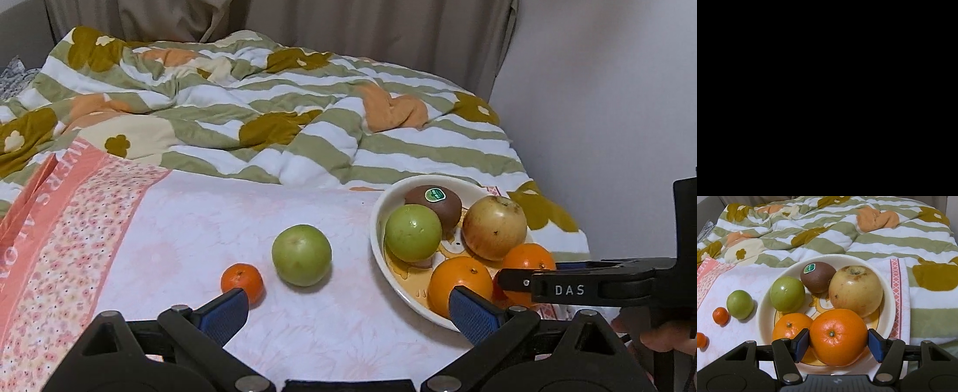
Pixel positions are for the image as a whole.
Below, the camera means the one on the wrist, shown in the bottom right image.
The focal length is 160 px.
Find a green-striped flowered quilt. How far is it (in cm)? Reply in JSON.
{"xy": [856, 233], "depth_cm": 67.3}
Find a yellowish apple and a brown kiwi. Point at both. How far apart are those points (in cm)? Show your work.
Yellowish apple: pixel (856, 291), depth ≈ 18.6 cm
Brown kiwi: pixel (818, 277), depth ≈ 23.4 cm
Offset in the image plane ≈ 5.5 cm
Depth offset = 23.4 − 18.6 = 4.8 cm
Total distance = √(offset in the image plane² + depth offset²) = √(5.5² + 4.8²) = 7.3 cm
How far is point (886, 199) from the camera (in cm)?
90.7
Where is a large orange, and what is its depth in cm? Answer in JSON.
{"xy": [838, 339], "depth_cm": 12.0}
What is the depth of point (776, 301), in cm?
22.1
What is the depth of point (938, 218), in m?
0.685
